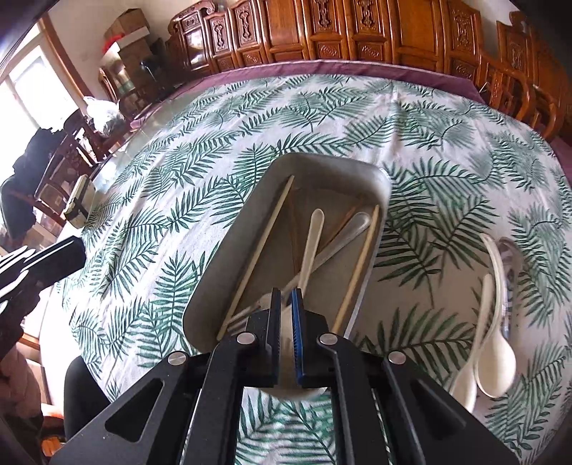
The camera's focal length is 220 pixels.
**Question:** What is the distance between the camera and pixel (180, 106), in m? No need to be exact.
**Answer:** 0.59

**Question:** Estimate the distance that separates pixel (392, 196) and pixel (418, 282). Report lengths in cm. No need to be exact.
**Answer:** 10

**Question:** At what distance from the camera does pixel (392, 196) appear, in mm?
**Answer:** 229

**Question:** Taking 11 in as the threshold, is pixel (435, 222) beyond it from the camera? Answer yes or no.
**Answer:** No.

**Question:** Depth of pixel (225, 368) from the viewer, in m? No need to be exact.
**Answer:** 0.06

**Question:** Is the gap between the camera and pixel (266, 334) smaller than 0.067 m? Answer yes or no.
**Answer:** No.

